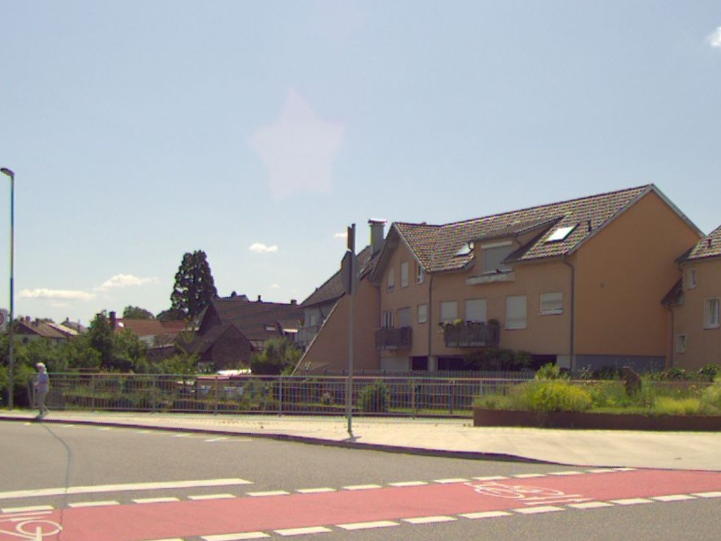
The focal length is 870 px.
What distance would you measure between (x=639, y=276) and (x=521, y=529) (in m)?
35.9

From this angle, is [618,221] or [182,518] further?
[618,221]

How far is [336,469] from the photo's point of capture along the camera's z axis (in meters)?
11.7

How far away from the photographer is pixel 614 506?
895cm

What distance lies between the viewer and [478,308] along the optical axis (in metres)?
45.6

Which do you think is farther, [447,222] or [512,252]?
[447,222]

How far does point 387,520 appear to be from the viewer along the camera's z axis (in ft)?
26.1

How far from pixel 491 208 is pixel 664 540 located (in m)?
43.4

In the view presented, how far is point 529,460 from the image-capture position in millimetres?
12949

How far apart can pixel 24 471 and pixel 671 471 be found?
8.69 metres

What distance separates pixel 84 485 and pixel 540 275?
3452 cm

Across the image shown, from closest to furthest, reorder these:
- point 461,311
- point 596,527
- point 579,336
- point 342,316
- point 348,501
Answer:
point 596,527
point 348,501
point 579,336
point 461,311
point 342,316

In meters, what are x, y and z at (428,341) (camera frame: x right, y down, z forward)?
(3.74, 3.83, 48.53)

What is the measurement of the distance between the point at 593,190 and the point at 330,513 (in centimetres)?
3839

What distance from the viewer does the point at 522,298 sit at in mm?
42942

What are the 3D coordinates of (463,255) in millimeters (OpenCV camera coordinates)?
(5358, -693, 45949)

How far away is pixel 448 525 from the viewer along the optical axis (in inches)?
306

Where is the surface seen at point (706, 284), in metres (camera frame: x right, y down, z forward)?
(15.46, 0.67, 39.56)

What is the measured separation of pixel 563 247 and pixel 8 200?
23.9 meters

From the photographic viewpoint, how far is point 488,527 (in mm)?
7735

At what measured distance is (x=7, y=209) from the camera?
3100cm

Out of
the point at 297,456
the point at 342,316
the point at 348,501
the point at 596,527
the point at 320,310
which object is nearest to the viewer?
the point at 596,527

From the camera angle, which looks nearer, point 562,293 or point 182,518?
point 182,518
